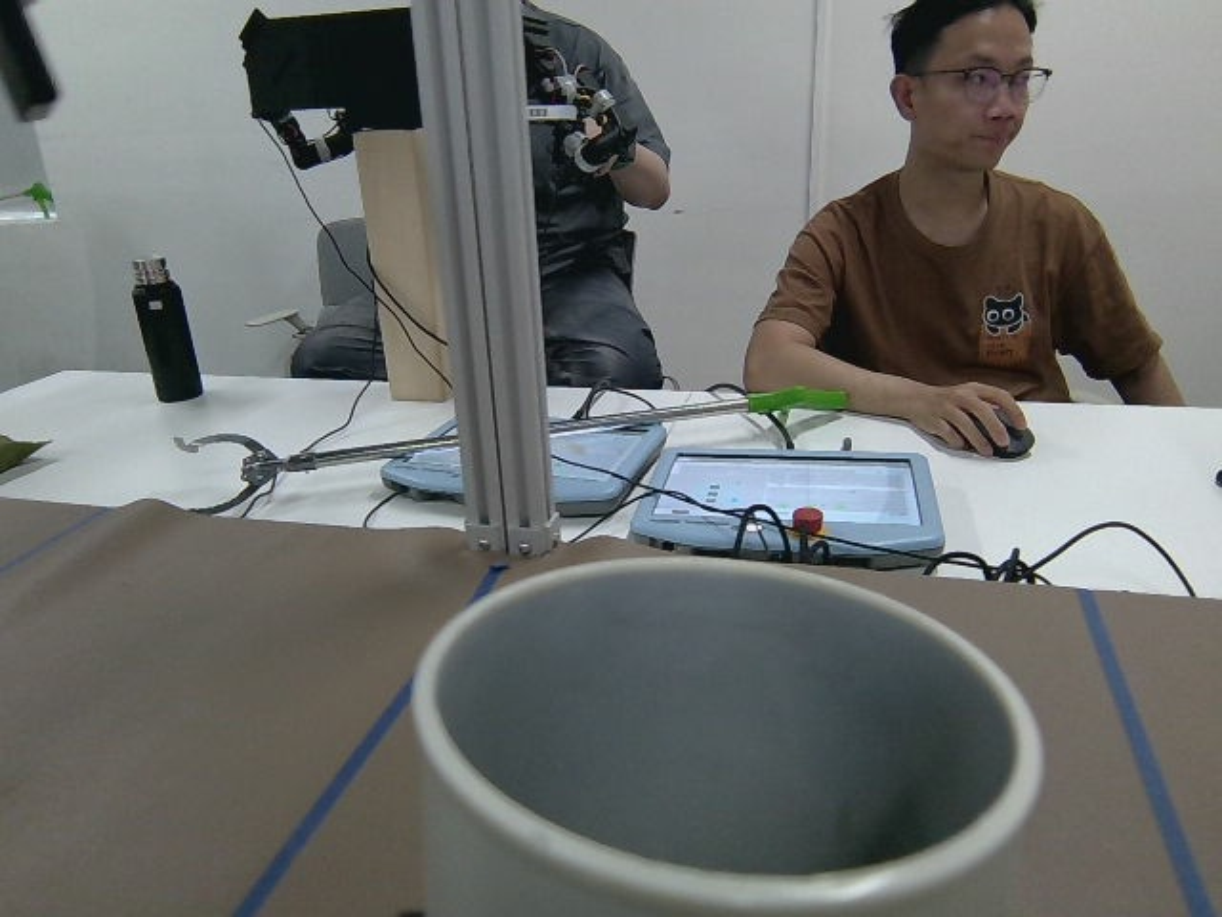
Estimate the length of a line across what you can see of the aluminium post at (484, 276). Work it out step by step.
Real size ≈ 6.7 cm
Opposite edges: (440, 280), (537, 273)
Size in the image = √((537 − 440)² + (280 − 273)²) = 97 px
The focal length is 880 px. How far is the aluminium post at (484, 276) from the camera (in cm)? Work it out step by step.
Distance from the camera = focal length × real size / size in the image = 880 × 6.7 / 97 = 60.8 cm
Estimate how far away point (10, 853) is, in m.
0.422
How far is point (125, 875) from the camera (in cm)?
40.6
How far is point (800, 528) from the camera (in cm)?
81.6
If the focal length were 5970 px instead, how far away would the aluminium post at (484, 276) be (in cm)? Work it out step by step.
Distance from the camera = focal length × real size / size in the image = 5970 × 6.7 / 97 = 412.4 cm
